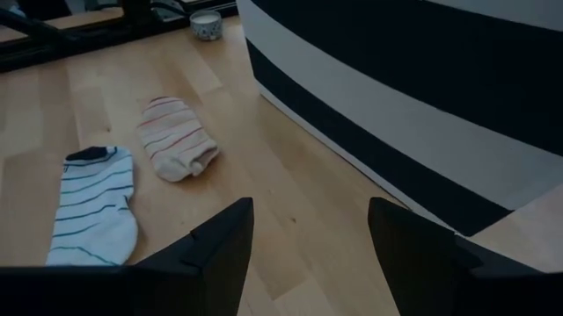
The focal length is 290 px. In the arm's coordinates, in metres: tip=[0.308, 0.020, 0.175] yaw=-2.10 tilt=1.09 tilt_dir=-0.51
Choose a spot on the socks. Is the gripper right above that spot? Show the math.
Socks: at (179, 140)
Spot straight below the gripper: below the picture
Offset right in the picture ≈ -0.142 m
Offset up in the picture ≈ 0.186 m
Picture right, in the arm's axes = (cos(yaw), sin(yaw)) = (cos(-2.10), sin(-2.10)) = (-0.505, -0.863)
Picture up, in the arm's axes = (-sin(yaw), cos(yaw)) = (0.863, -0.505)
Move = offset right × picture right + offset up × picture up = -0.142 × (-0.505, -0.863) + 0.186 × (0.863, -0.505) = (0.232, 0.029) m
Target = tip + move = (0.308, 0.020) + (0.232, 0.029) = (0.540, 0.049) m
Length of the move = √(0.232² + 0.029²) = 0.234 m
Lined up (within 0.02 m)? 0.234 ≥ 0.02, so no
